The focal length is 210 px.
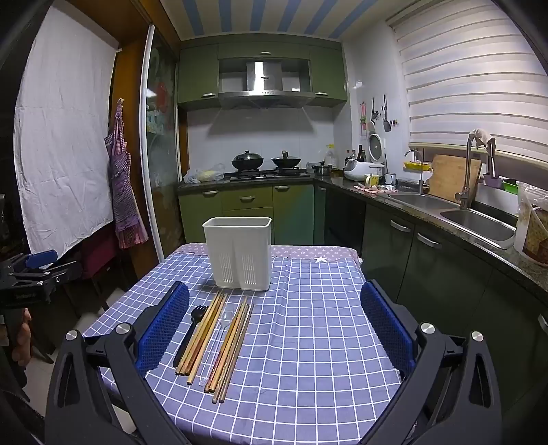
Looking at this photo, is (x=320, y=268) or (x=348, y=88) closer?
(x=320, y=268)

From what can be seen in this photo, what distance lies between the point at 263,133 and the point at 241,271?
212.6 centimetres

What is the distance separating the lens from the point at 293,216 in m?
2.034

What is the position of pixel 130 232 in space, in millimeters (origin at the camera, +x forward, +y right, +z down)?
(1266, -1014, 47)

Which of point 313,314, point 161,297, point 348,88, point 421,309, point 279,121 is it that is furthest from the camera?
point 279,121

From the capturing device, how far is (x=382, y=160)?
1561 mm

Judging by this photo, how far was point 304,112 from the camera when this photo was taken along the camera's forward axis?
2230mm

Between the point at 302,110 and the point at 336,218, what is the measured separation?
58.41 inches

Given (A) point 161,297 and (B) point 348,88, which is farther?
(B) point 348,88

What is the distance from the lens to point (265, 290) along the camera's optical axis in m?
0.473

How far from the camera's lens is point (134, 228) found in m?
1.274

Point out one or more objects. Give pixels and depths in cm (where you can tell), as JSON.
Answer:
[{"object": "table", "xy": [308, 342], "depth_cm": 31.7}, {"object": "clear spoon", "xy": [226, 320]}, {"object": "holder", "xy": [238, 252], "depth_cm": 44.5}]

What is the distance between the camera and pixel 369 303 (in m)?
0.093

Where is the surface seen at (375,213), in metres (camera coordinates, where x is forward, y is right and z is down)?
(1.011, 0.544, -0.066)

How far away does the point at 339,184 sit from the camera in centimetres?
151.6

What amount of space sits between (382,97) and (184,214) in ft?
7.011

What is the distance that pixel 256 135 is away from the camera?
223.7 centimetres

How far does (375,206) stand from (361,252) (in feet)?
1.051
